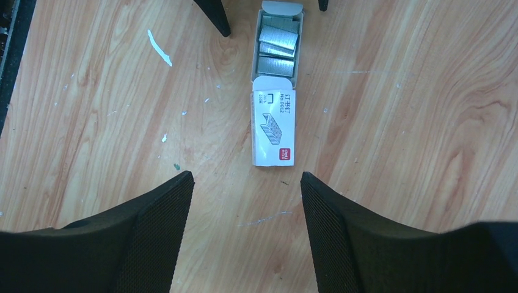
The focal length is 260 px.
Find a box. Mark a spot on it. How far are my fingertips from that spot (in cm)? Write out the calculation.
Where the fingertips would meet: pixel (246, 179), depth ≈ 14.9 cm
Box: pixel (272, 97), depth ≈ 18.4 cm
Forward = object depth − fingertip depth = 18.4 − 14.9 = 3.5 cm
Right of the fingertips ≈ 1.7 cm
Down from the fingertips ≈ -5.3 cm
Straight-line distance = √(forward² + right² + down²) = √(3.5² + 1.7² + (-5.3)²) = 6.6 cm
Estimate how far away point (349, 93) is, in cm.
20.0
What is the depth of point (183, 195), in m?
0.13
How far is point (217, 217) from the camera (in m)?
0.21
